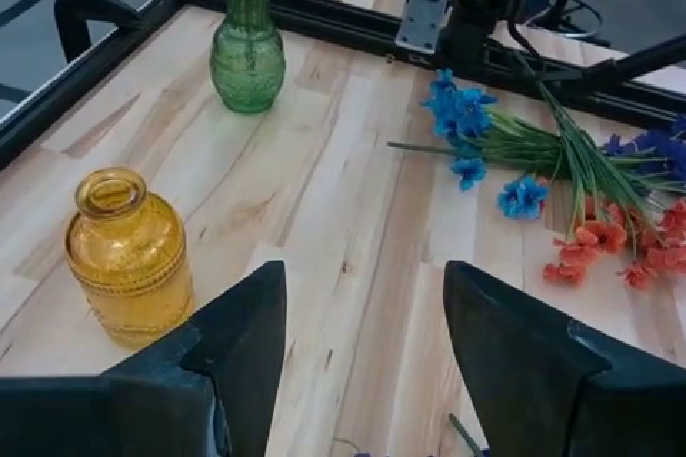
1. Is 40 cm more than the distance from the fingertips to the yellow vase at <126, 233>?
yes
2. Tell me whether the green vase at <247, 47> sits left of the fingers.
yes
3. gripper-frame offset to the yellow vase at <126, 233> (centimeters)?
11.5 left, 4.3 down, 12.8 forward
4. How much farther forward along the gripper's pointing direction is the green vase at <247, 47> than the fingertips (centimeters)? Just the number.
36.7
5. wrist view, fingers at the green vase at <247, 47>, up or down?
up
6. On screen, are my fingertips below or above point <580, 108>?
below
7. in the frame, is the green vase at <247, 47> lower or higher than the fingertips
higher
